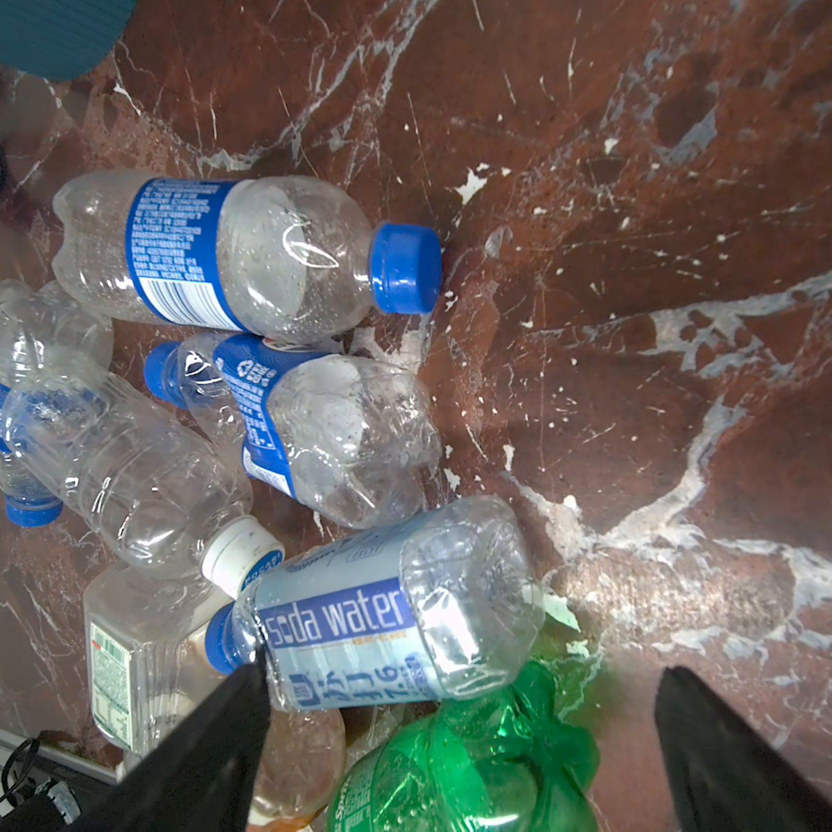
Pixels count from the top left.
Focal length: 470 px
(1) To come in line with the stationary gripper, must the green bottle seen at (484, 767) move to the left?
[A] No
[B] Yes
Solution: B
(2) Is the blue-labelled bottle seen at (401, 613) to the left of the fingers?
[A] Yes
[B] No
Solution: A
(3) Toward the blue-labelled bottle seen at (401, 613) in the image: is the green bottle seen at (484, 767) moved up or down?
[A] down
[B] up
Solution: B
